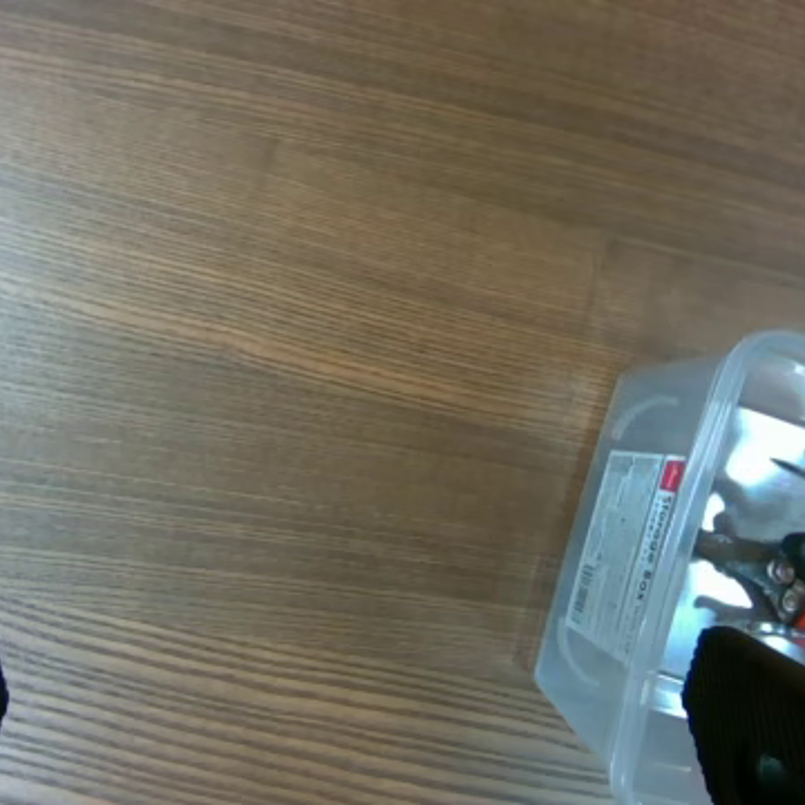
Operator: After a 40 cm push forward along its pointing axis, is the end effector still shy of the white printed label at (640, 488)?
[a] No
[b] Yes
Robot: a
Operator: Which way should the end effector shift to line up with the white printed label, left or right?
[a] left
[b] right
Robot: b
